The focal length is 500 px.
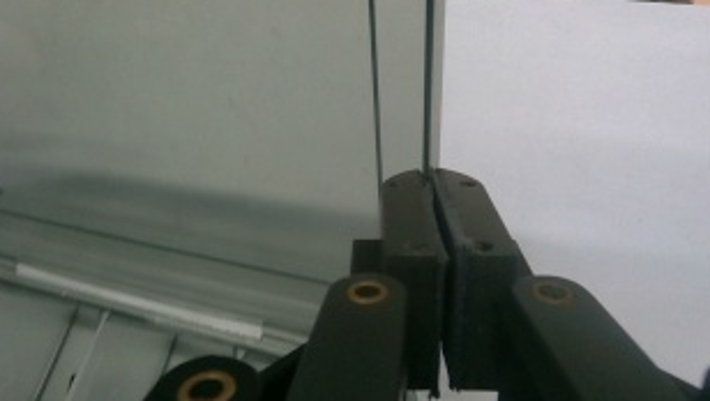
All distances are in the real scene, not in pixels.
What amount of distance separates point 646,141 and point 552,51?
0.054 metres

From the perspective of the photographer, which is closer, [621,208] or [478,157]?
[621,208]

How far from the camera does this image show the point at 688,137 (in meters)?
0.181

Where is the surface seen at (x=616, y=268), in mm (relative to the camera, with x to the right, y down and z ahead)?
(92, 24, 171)

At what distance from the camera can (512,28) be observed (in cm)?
21.6

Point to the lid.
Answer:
[402,51]

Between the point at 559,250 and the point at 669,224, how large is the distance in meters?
0.040

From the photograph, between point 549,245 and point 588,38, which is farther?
point 588,38

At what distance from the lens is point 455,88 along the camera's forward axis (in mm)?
212

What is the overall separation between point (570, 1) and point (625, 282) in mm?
126

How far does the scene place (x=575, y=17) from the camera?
21.1 centimetres

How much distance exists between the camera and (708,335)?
0.514 feet

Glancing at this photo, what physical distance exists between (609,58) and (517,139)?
2.09 inches

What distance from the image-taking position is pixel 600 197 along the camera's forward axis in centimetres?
18.1

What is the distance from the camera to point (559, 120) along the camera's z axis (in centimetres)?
19.5

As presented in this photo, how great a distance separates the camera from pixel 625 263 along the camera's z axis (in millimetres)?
170

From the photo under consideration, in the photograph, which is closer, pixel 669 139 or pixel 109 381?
pixel 109 381

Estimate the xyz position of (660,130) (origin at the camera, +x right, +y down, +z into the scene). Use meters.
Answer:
(0.117, -0.027, 0.184)
